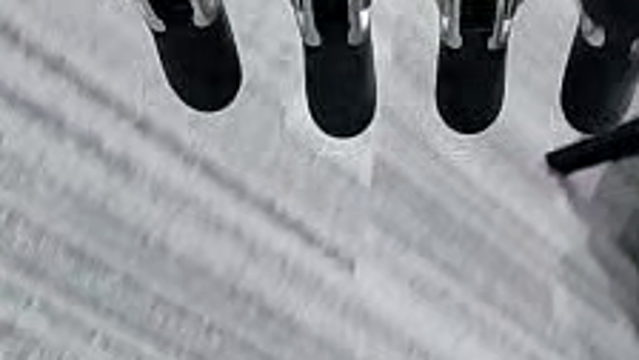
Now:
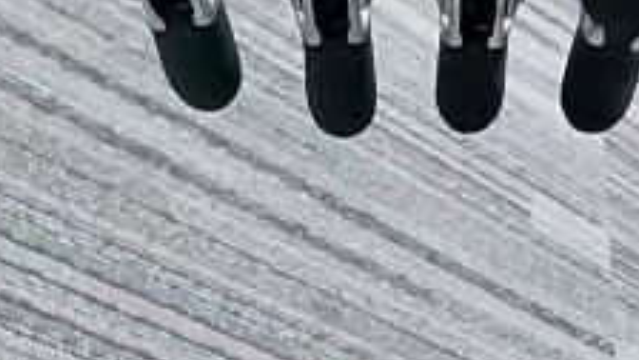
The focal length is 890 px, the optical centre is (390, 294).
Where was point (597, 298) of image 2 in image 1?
[352, 211]
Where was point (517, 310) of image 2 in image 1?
[248, 205]
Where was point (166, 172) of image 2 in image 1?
out of view
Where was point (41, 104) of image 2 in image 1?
out of view
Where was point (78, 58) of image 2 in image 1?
out of view
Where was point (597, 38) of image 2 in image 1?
on the gripper
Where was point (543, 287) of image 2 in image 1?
[287, 187]
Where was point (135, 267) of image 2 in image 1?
out of view
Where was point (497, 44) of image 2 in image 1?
on the gripper
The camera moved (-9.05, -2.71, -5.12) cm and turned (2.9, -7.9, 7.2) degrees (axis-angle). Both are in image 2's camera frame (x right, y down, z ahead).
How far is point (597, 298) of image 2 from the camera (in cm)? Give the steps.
Match in image 1: (352, 211)
Lens distortion: small
Corrected for the turn = (352, 211) rotated by (-2.9, 7.9, -7.2) degrees = (467, 254)
Parallax in x = 467 - 597 = -130 px
Pixels from centre = 467 - 390 = 77 px
Depth = (focal length * move right - pixels from centre * move ahead) / parallax = (890 * (-9.05) - 77 * (-5.12)) / (-130) = (-8054.5 - (-394.24)) / (-130) = -7660.26 / (-130) = 58.9 cm
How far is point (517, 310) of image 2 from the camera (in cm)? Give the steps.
Match in image 1: (248, 205)
Lens distortion: small
Corrected for the turn = (248, 205) rotated by (-2.9, 7.9, -7.2) degrees = (365, 262)
Parallax in x = 365 - 517 = -152 px
Pixels from centre = 365 - 390 = -25 px
Depth = (focal length * move right - pixels from centre * move ahead) / parallax = (890 * (-9.05) - (-25) * (-5.12)) / (-152) = (-8054.5 - 128) / (-152) = -8182.5 / (-152) = 53.8 cm
